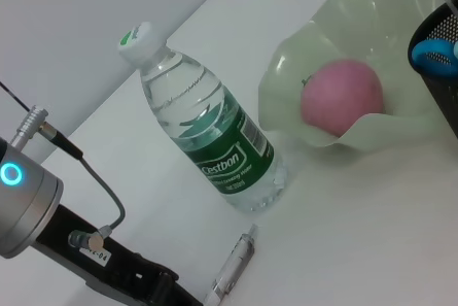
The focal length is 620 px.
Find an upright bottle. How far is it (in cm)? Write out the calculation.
Pixel: (207, 128)
Edges: (128, 33), (275, 199)
Apparent size = √((275 - 128)² + (199 - 33)²) = 222 px
Physical size ≈ 18.0 cm
Depth = focal length × physical size / apparent size = 620 × 18.0 / 222 = 50.3 cm
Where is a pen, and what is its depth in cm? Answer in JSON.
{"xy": [233, 270], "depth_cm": 47.1}
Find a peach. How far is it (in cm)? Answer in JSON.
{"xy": [340, 95], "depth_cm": 47.6}
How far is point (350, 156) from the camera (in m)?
0.496
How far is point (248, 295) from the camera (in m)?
0.453
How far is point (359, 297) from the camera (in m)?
0.392
